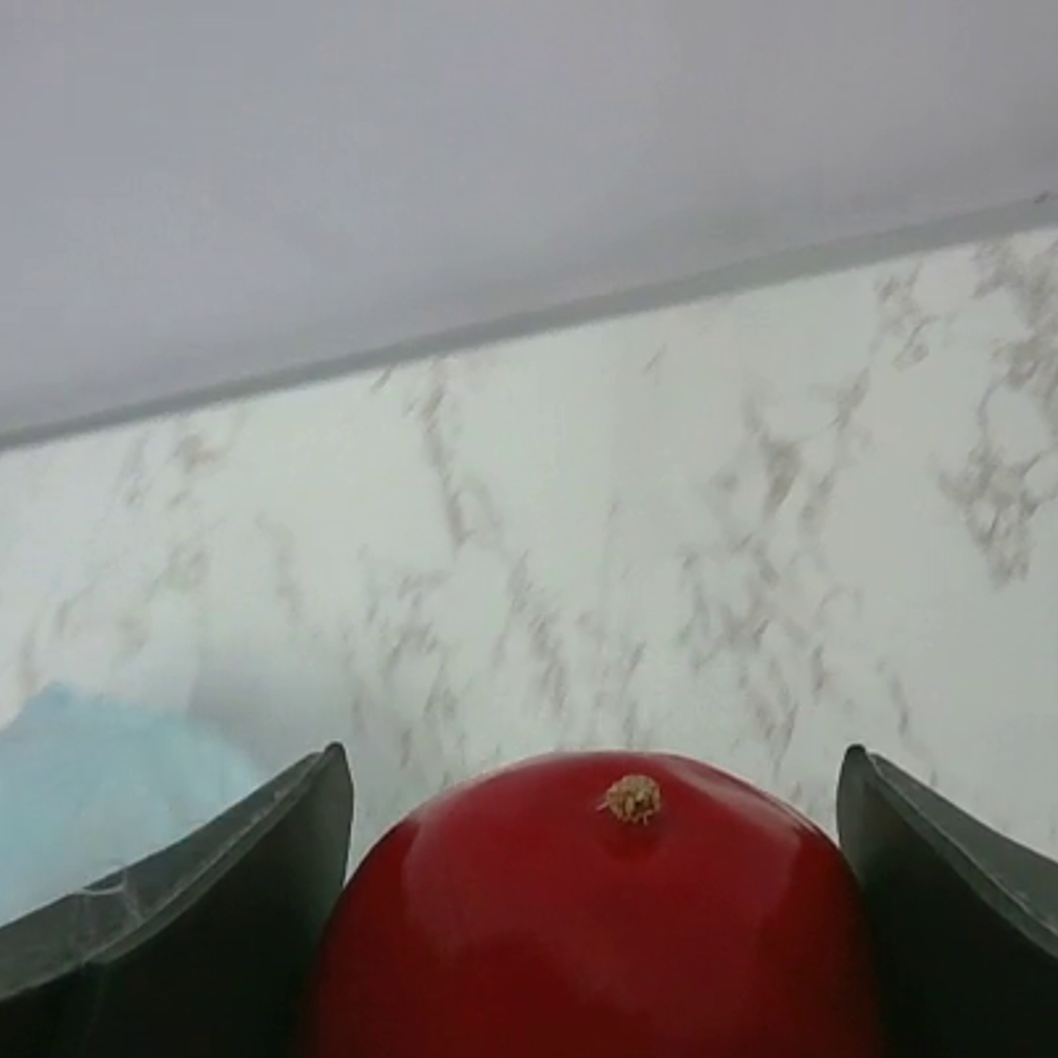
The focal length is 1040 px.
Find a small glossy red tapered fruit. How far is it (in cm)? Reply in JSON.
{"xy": [597, 1043], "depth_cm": 9.6}
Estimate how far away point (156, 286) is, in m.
0.49
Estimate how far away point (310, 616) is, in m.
0.48
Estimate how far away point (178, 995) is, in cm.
8.8
